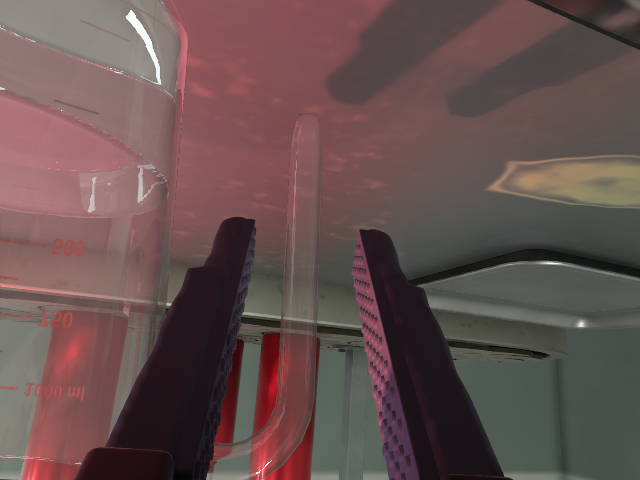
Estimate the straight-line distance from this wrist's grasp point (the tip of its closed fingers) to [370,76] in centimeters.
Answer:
6.9

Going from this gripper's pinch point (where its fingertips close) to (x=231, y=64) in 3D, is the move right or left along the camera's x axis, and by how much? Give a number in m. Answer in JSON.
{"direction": "left", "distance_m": 0.028}

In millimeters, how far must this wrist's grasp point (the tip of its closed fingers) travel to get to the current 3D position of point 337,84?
67

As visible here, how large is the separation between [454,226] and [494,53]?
19.3 centimetres

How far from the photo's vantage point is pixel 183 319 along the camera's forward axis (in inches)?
4.18

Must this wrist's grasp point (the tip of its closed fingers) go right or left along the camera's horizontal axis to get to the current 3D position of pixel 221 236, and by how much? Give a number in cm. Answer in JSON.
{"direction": "left", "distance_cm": 2.5}

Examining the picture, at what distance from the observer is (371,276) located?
135mm

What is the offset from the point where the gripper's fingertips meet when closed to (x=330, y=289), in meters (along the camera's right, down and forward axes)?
(0.018, 0.058, 0.429)

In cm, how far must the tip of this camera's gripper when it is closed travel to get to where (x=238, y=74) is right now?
7.4

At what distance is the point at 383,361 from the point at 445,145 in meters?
0.152

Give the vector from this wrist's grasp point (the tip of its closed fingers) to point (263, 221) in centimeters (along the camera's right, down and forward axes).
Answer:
(-3.7, -1.6, 20.1)

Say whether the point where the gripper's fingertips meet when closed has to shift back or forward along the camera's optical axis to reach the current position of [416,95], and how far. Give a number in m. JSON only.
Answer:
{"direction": "forward", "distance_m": 0.026}

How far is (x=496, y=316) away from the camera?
2.089ft

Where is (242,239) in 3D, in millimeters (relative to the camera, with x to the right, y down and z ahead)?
(-23, 0, 147)

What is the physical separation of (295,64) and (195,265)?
394mm

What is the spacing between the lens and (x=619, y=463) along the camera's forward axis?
4.439 feet

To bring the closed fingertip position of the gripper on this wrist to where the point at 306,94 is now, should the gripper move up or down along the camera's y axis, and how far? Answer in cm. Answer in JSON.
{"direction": "up", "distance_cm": 6.1}

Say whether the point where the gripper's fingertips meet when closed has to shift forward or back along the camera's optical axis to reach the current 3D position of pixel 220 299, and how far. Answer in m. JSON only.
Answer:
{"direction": "back", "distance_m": 0.053}

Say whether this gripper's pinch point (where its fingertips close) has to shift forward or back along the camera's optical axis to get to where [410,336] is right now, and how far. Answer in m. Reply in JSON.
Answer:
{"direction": "back", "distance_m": 0.059}

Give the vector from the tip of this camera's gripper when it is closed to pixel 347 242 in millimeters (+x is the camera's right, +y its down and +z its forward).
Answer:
(28, 0, 241)
